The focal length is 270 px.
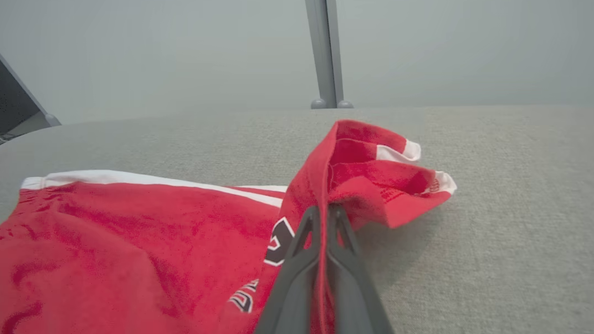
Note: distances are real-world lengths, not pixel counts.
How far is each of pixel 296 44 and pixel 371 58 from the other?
0.544 feet

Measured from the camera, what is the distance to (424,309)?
130 millimetres

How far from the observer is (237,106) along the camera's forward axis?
74.8cm

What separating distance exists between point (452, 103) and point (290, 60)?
0.365 m

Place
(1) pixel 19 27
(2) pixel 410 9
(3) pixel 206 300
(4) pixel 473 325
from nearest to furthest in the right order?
(4) pixel 473 325
(3) pixel 206 300
(2) pixel 410 9
(1) pixel 19 27

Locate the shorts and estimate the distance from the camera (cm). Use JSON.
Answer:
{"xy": [102, 254], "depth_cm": 18.3}

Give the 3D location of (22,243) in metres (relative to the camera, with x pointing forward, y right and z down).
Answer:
(0.198, -0.195, 0.055)

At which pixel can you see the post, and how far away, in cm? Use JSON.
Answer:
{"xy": [323, 32], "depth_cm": 57.9}

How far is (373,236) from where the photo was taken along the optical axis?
171mm

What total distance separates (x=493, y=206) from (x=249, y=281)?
0.166 metres

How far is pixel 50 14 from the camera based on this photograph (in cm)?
73.9

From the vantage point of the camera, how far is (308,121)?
0.325m

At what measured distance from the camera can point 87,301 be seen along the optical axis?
0.518ft

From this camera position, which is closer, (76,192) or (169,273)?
(169,273)

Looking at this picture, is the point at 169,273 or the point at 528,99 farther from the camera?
the point at 528,99

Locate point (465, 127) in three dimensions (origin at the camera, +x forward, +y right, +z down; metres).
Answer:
(0.260, 0.166, -0.039)

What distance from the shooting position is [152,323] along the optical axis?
0.453 ft

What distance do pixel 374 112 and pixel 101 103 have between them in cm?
91.6

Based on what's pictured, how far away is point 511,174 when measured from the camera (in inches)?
7.66
